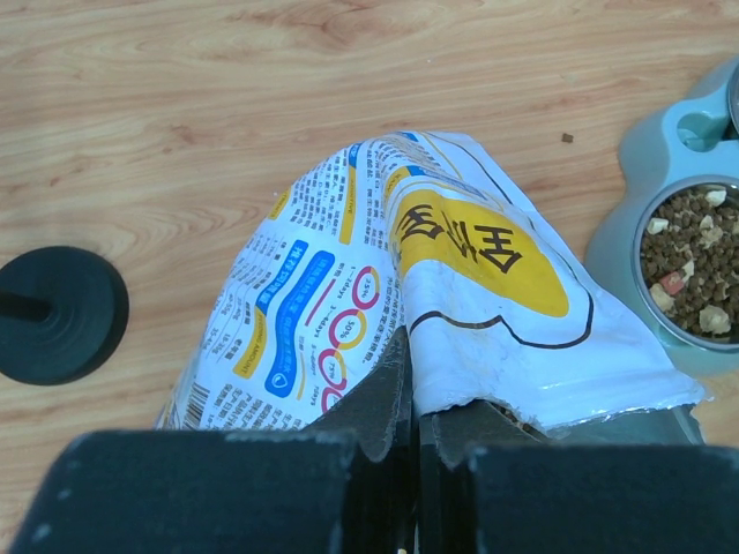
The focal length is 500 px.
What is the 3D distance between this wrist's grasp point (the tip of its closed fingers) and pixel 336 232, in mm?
60

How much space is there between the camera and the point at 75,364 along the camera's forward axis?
39.5 cm

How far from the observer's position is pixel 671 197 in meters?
0.353

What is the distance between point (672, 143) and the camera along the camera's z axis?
0.359 meters

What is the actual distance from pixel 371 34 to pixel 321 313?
0.367 m

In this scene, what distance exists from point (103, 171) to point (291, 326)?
0.349 meters

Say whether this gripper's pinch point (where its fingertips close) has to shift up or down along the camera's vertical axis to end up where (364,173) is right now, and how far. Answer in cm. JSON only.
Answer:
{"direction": "up", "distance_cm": 5.9}

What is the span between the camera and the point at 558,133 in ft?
1.387

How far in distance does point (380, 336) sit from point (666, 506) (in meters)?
0.125

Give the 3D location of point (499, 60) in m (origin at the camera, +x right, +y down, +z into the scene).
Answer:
(0.118, -0.196, 0.442)

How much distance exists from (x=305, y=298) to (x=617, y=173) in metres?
0.345

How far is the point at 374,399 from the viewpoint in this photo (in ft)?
0.300

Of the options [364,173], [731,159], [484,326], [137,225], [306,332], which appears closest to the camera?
[484,326]

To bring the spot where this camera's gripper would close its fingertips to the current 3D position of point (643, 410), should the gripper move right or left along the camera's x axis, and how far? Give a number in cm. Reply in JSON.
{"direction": "right", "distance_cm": 5.9}

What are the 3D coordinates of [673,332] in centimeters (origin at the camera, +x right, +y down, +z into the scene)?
(21.4, 4.0, 33.0)

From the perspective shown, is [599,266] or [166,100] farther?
[166,100]

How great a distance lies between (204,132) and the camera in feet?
1.464

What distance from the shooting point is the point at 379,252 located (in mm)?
172

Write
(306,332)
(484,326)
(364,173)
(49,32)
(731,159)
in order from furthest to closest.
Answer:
(49,32) > (731,159) > (364,173) > (306,332) > (484,326)

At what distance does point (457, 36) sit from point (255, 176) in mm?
222

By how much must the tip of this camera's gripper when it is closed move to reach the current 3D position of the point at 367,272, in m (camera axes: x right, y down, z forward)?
(-0.014, -0.020, 0.023)

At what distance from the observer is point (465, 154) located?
221mm

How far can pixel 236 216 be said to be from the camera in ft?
1.403

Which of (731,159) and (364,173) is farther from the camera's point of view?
(731,159)

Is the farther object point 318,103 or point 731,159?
point 318,103

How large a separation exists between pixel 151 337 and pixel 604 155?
1.331ft

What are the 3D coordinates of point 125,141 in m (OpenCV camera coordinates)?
(-0.208, -0.116, 0.449)
